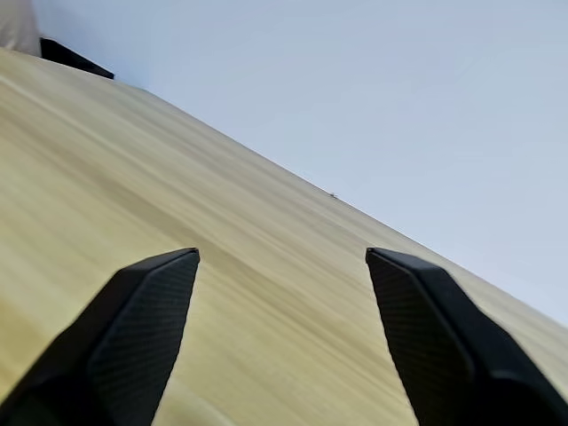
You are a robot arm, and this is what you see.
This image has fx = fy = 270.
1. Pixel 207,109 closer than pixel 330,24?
no
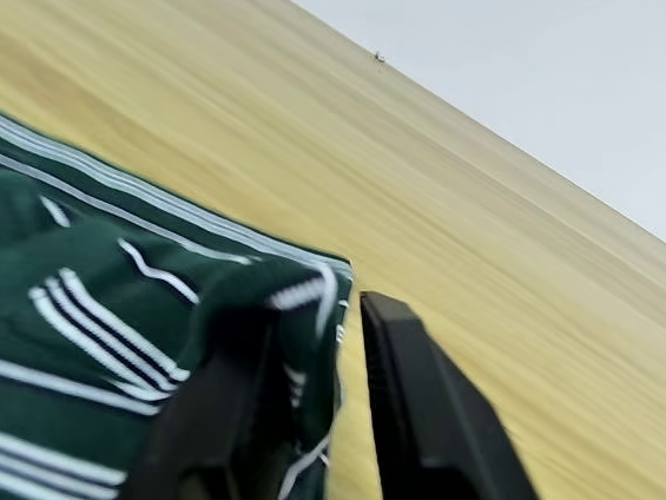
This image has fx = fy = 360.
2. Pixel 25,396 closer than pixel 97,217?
yes
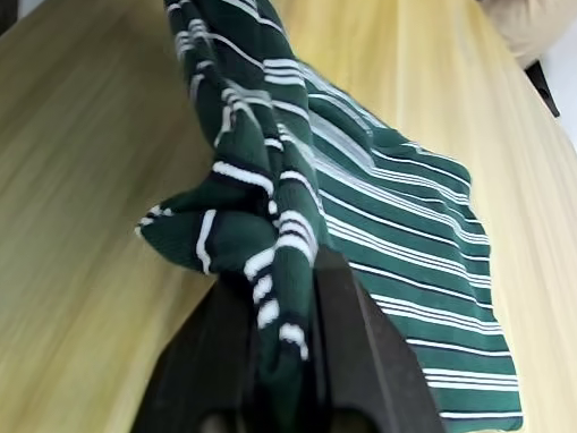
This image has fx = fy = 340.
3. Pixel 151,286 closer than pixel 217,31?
no
